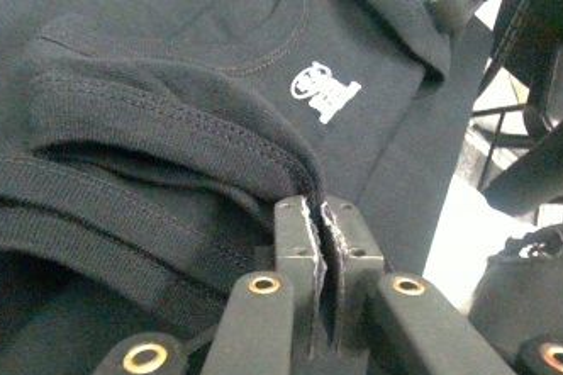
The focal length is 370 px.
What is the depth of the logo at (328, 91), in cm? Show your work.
Actual span ≈ 2.4 cm
Edge pixels: (304, 69), (343, 105)
Span in pixels = √((343 - 304)² + (105 - 69)²) = 53 px
Depth = focal length × actual span / span in pixels = 370 × 2.4 / 53 = 16.8 cm
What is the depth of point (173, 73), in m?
0.100
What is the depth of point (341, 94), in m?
0.168
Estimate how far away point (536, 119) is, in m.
0.776
